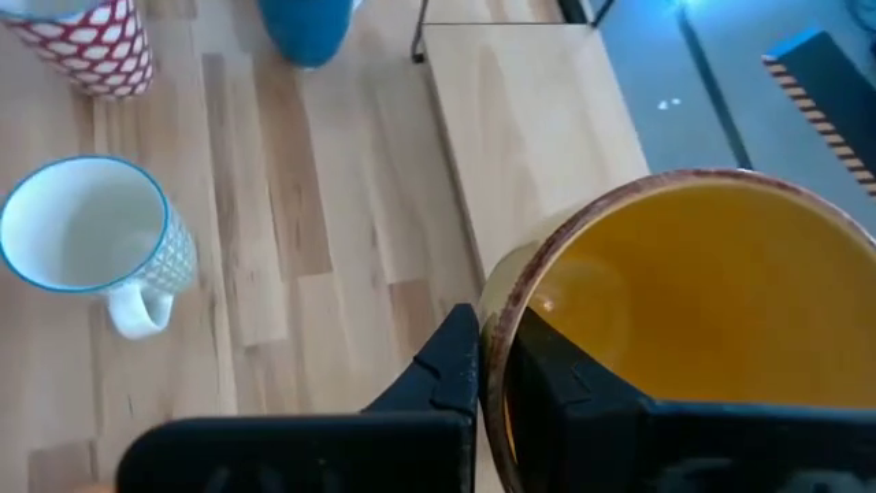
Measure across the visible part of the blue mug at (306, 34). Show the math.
True size ≈ 6.8 cm
Endpoints: (268, 34), (345, 34)
Size in pixels = 345 - 268 = 77 px
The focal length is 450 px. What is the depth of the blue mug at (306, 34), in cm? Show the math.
Depth = focal length * true size / size in pixels = 450 * 6.8 / 77 = 39.7 cm
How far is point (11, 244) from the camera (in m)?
0.25
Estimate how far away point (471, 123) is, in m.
0.41
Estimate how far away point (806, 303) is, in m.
0.11
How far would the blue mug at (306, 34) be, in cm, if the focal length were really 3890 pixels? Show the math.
Depth = focal length * true size / size in pixels = 3890 * 6.8 / 77 = 343.5 cm
